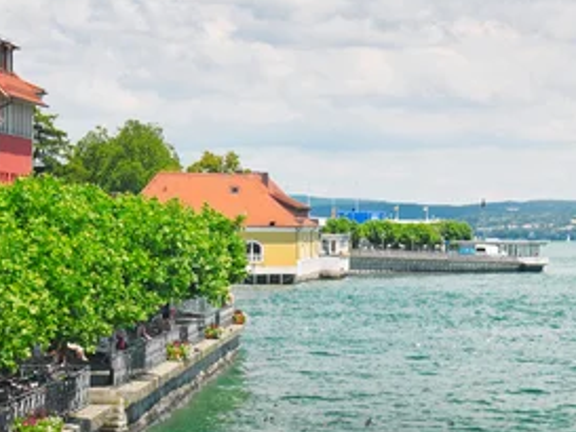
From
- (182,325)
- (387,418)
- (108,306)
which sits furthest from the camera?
(182,325)

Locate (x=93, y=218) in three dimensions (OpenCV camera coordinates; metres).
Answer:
(-6.70, 0.07, 53.86)

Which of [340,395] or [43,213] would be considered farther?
[340,395]

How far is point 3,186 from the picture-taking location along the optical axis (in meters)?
54.4

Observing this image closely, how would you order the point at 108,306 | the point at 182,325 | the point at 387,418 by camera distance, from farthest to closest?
1. the point at 182,325
2. the point at 387,418
3. the point at 108,306

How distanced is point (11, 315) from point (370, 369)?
4640 centimetres

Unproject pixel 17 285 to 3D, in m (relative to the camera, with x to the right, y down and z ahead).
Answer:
(-6.05, 1.56, 34.94)

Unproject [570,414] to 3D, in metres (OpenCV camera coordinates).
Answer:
(11.24, 7.89, 62.24)

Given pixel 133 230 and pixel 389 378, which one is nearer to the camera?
pixel 133 230

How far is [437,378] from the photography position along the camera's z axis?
74.8 m

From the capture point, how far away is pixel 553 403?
6590cm

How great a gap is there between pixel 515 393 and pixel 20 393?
33825mm

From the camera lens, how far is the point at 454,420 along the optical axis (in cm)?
5948

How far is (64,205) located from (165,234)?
9.68 metres

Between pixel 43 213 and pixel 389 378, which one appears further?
pixel 389 378

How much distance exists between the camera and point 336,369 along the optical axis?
77266mm

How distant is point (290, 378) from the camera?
2857 inches

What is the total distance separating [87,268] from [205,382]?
22.8 meters

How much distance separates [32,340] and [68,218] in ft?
51.5

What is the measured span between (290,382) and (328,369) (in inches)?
250

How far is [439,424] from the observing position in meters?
58.1

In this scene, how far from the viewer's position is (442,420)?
195 feet

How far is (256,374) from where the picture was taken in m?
73.8
